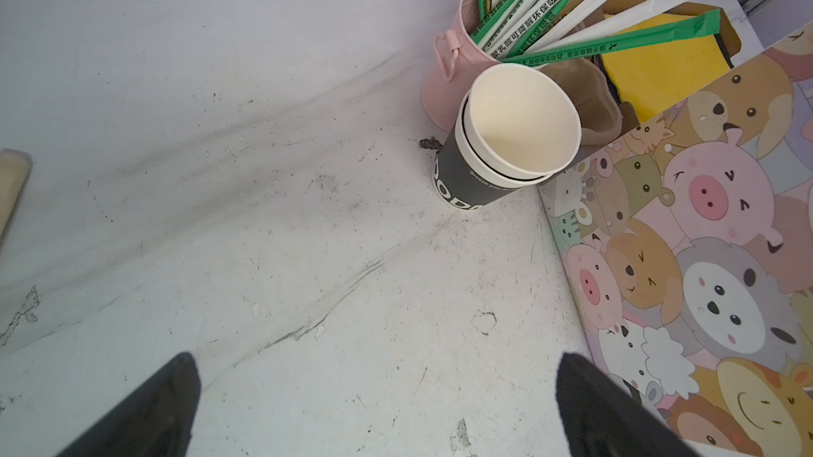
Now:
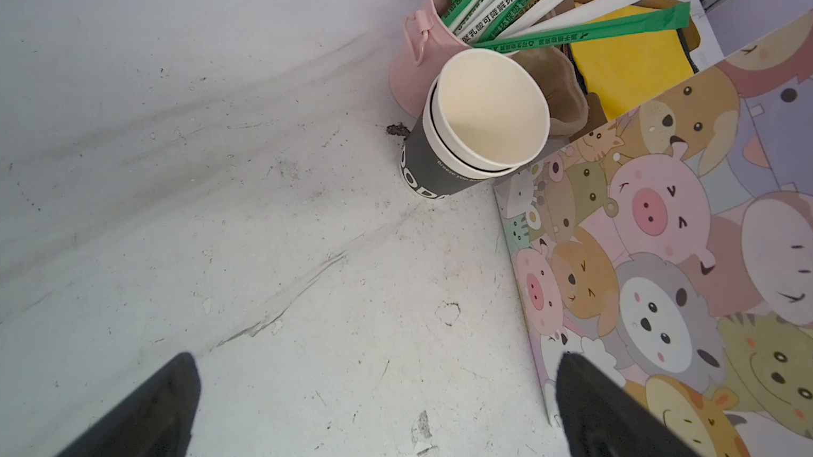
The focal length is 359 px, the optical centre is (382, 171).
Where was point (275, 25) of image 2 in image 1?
[313, 50]
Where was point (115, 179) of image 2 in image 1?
[175, 193]
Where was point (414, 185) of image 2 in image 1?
[448, 196]
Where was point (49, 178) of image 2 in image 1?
[120, 193]
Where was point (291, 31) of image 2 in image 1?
[328, 54]
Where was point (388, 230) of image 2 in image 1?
[423, 240]
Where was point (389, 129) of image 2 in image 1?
[421, 143]
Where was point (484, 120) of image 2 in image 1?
[515, 131]
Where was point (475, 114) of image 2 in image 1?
[506, 126]
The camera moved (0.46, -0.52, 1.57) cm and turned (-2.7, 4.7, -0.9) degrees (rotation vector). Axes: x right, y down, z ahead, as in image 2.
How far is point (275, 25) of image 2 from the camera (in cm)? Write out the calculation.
Match in image 1: (313, 50)
Lens distortion: small, but non-square pixels can throw off triangulation
Depth ≈ 37.6 cm
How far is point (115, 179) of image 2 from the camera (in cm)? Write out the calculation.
Match in image 1: (175, 193)
Lens distortion: small
With the camera's turn undone = (175, 193) rotated by (2.7, -4.7, 0.9) degrees = (134, 173)
Shift in x = 134 - 115 = 19 px
Pixels from centre = 134 - 382 = -248 px
Depth = (focal length × move right - pixels from centre × move ahead) / shift = (359 × 0.46 - (-248) × 1.57) / 19 = (165.14 - (-389.36)) / 19 = 554.5 / 19 = 29.2 cm
